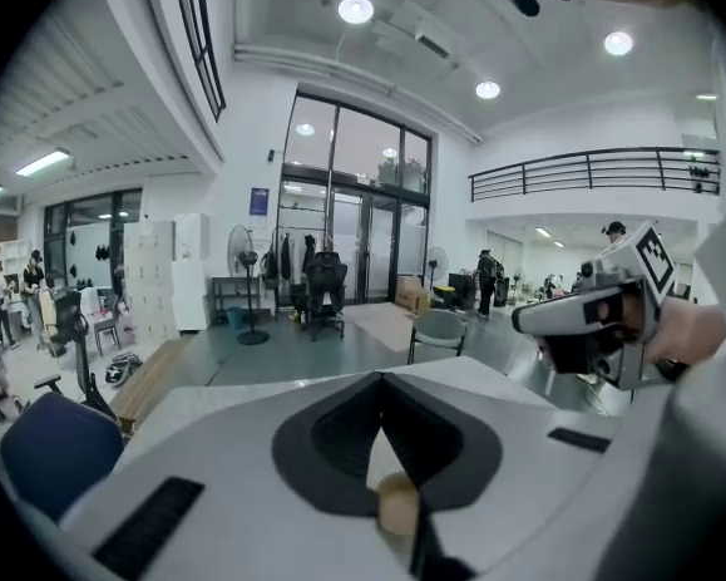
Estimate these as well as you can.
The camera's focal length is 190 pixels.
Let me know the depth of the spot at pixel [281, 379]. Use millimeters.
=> Roughly 1597 mm from the viewpoint.
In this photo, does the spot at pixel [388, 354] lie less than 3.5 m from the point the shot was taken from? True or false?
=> true
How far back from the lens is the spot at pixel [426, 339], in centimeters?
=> It's roughly 153.4 cm from the lens.
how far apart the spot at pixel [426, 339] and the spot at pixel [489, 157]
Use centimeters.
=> About 528.8 cm apart.
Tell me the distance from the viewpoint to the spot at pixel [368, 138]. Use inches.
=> Depth: 134.5 in.
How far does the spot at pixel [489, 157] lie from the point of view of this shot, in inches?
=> Estimated at 145.4 in.
